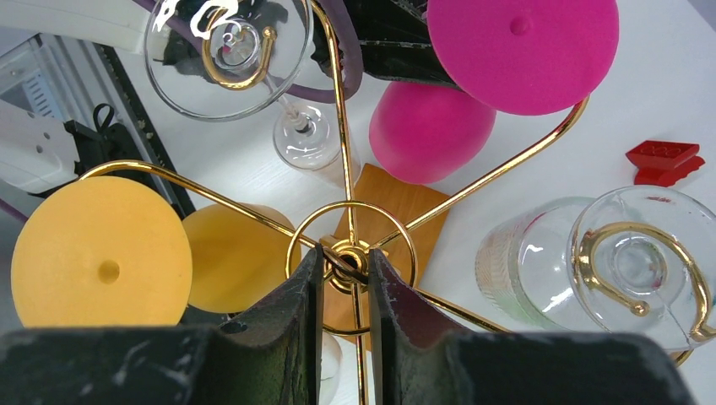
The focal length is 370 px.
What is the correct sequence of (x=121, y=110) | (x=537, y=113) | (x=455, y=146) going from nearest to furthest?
(x=537, y=113) < (x=455, y=146) < (x=121, y=110)

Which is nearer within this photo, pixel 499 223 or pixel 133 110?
pixel 499 223

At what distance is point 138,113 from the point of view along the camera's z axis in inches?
21.26

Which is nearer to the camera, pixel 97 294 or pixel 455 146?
pixel 97 294

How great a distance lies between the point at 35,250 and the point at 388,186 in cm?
36.2

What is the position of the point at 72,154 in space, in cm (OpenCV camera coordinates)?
(-30.3, -5.3, 38.2)

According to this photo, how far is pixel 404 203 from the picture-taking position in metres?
0.45

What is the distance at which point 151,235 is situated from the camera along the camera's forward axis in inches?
5.48

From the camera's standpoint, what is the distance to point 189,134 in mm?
523

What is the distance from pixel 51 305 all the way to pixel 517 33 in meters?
0.21

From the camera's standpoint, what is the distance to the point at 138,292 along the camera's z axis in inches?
5.43

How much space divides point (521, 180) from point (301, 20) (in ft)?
1.23

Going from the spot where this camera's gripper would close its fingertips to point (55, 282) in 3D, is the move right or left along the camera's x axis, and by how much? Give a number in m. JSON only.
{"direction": "left", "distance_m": 0.113}

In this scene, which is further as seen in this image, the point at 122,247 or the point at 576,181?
the point at 576,181

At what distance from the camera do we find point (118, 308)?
0.454ft

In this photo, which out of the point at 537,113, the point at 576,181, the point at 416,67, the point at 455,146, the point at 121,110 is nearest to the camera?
the point at 537,113

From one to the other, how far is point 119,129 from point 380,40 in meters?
0.49

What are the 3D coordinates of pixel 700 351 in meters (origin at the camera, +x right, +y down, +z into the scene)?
(0.389, 0.166, 0.411)

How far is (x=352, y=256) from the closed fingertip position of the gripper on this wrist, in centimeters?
0.6

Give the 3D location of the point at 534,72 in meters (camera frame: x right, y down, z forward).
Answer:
(0.065, -0.049, 0.134)

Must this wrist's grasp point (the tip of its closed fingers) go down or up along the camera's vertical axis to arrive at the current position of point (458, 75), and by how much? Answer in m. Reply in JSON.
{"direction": "up", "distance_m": 0.068}

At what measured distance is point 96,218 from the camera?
141 mm

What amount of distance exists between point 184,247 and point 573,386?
135 millimetres

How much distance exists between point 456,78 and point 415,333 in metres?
0.10

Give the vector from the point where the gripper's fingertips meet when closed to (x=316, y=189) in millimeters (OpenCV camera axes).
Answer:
(-52, -41, 341)

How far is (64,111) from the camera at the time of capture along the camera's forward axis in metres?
0.55

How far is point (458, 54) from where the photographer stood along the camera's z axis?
0.438 feet
